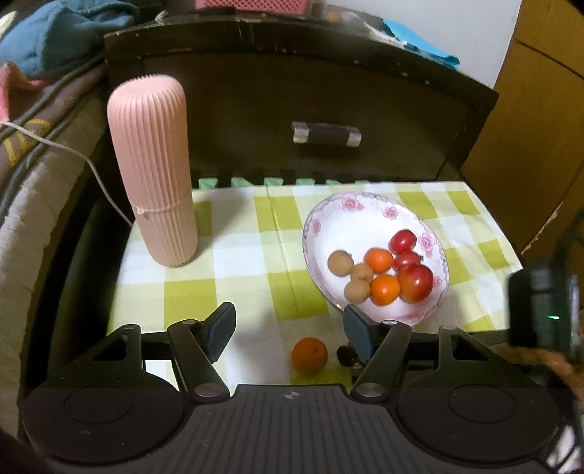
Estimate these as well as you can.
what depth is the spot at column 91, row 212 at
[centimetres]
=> It's roughly 24.1 centimetres from the lens.
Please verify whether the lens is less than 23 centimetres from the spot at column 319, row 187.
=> No.
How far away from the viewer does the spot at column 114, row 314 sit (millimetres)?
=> Close to 228 millimetres.
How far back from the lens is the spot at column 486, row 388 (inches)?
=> The camera is 2.0 inches from the spot at column 486, row 388.
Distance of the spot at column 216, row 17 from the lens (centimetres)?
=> Around 20.2 centimetres.
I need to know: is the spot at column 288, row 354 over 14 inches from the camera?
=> No.
